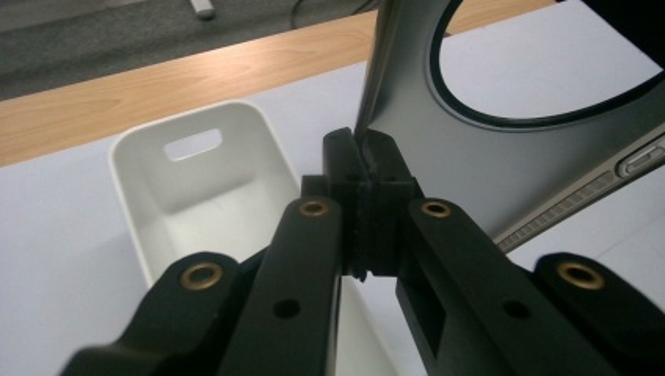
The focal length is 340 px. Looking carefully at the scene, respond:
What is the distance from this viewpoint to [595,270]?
6.4 centimetres

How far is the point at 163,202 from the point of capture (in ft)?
0.886

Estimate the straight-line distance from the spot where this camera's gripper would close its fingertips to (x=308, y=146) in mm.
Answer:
230

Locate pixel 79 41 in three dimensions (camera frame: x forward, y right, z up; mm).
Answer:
(1210, -909, 527)

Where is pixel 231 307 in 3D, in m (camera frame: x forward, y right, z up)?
(0.061, -0.018, -0.021)

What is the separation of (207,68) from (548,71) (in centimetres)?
42.2

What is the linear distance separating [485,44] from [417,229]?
455 mm

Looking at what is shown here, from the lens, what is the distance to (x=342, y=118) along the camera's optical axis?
35.5 cm

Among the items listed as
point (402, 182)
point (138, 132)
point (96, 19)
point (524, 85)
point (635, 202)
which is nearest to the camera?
point (402, 182)

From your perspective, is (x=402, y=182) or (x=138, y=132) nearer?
(x=402, y=182)

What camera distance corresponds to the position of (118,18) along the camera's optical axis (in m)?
1.290

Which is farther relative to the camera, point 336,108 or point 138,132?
point 336,108

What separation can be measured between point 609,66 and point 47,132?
668 millimetres

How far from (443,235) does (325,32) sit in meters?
0.433

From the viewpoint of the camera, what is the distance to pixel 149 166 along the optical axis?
23.3 cm

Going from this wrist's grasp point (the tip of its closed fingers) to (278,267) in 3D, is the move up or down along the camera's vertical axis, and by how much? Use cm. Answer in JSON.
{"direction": "down", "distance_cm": 1.9}

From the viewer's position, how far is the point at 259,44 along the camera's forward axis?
0.420 metres

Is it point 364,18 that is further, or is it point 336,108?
point 364,18

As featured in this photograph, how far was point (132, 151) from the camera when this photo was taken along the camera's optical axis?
0.214 metres

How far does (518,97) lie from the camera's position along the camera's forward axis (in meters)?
0.403

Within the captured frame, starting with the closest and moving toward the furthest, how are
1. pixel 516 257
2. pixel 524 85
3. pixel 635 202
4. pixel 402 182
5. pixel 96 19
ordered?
pixel 402 182, pixel 516 257, pixel 635 202, pixel 524 85, pixel 96 19

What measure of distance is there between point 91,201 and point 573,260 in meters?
0.327

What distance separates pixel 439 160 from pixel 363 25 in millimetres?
378

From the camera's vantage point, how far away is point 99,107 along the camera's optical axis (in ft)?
1.144

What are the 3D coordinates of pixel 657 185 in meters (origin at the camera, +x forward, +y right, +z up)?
(0.367, 0.353, 0.003)

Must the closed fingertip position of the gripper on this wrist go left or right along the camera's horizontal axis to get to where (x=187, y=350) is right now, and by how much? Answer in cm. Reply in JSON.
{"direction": "left", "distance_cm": 2.6}

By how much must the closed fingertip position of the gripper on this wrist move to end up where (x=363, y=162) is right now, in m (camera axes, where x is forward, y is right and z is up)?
(-0.006, 0.004, 0.003)
